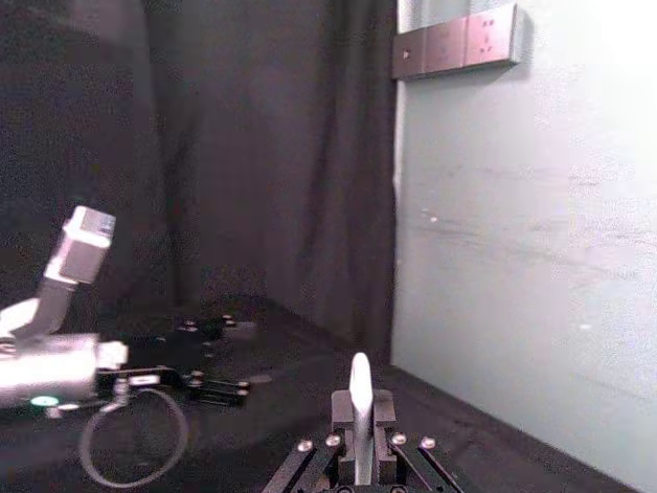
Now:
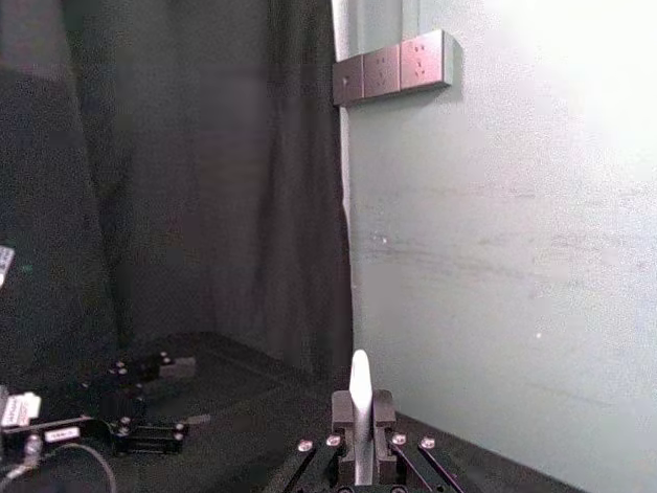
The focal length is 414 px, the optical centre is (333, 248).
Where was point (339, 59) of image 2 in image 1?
[401, 31]
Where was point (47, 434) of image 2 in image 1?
[132, 379]
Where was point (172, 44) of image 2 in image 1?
[237, 12]
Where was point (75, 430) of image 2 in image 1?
[154, 378]
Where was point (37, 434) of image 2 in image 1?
[124, 378]
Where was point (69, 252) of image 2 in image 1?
[135, 213]
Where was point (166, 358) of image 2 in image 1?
[230, 320]
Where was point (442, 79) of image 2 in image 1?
[508, 56]
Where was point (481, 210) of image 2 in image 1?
[537, 195]
